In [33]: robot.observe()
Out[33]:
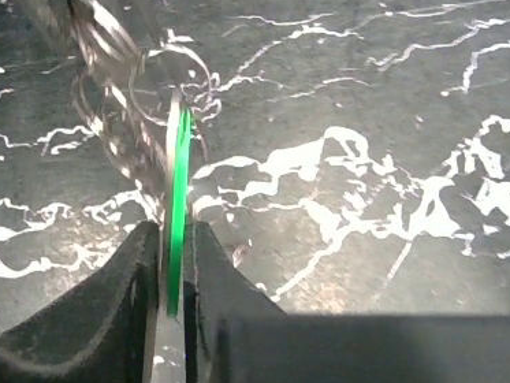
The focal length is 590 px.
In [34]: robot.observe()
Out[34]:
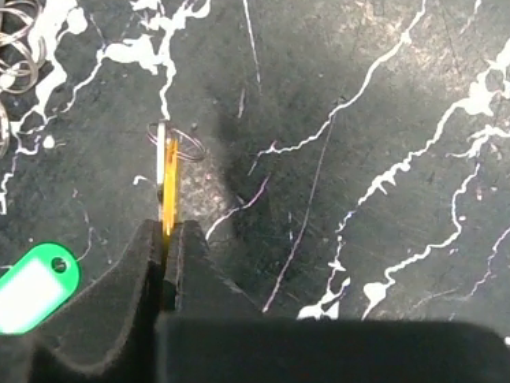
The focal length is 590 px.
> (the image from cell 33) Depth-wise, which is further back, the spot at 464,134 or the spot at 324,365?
The spot at 464,134
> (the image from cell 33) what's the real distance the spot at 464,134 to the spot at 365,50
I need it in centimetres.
Approx. 6.2 cm
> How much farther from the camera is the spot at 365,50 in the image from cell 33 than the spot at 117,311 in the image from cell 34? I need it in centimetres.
20.6 cm
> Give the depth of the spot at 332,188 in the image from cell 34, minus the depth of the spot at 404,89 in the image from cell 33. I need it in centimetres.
-9.6 cm
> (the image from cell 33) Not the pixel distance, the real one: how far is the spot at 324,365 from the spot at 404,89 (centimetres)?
Approx. 27.3 cm
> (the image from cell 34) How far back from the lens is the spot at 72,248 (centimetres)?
Approx. 21.1 cm
